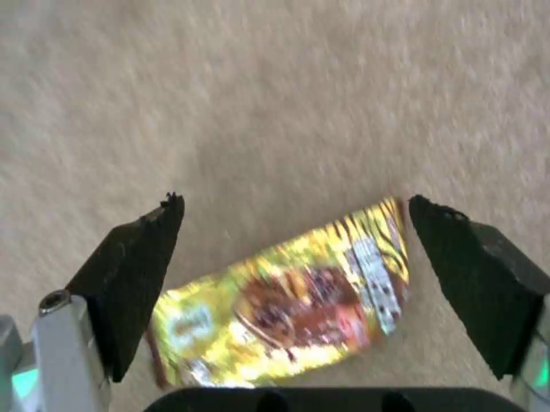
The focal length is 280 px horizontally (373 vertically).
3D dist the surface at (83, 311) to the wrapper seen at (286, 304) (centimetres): 15.5
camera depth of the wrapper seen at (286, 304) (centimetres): 20.7
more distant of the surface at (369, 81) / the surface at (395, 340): surface at (369, 81)
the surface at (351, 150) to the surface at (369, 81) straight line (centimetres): 5.0
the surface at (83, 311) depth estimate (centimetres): 6.6
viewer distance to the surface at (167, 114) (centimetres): 25.0
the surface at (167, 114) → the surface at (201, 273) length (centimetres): 11.3
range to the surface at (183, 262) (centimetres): 22.7
